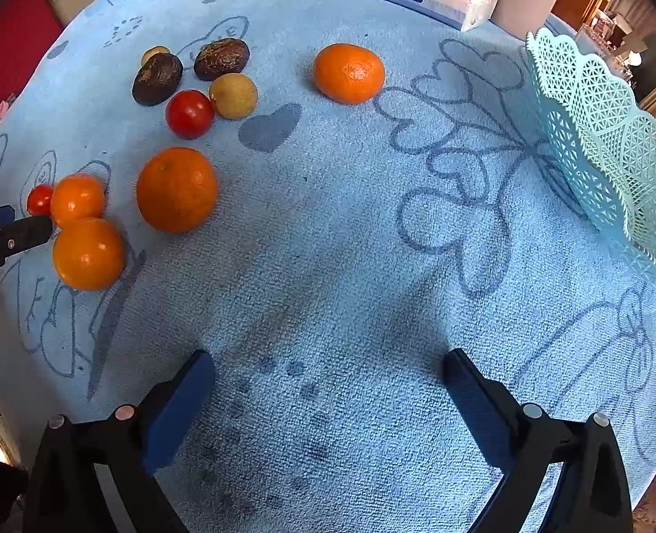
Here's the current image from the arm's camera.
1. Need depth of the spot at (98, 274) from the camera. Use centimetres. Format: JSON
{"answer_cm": 9.6}
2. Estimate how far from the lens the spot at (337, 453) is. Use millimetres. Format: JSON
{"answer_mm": 89}
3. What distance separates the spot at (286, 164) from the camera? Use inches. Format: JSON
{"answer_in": 4.8}
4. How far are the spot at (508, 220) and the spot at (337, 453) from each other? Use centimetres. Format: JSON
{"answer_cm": 12.7}
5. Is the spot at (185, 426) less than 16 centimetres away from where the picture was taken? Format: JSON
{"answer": true}
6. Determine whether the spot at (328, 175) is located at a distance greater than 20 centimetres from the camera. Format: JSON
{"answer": false}
